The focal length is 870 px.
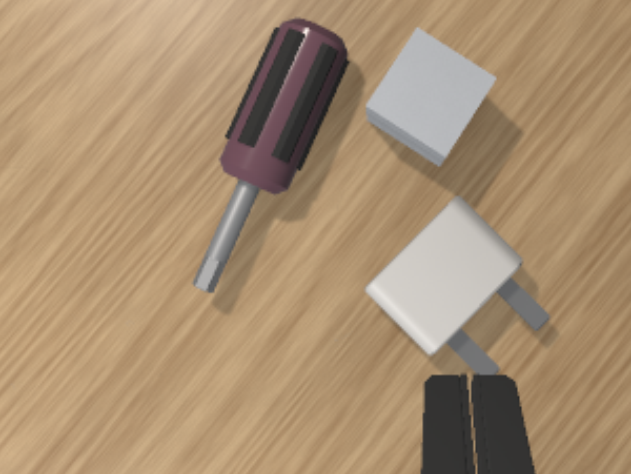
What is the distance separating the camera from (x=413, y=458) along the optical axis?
279 millimetres

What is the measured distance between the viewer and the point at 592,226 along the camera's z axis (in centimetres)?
27.6

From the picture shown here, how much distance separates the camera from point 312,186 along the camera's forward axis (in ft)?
0.930

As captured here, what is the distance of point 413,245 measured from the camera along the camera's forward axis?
0.854 feet
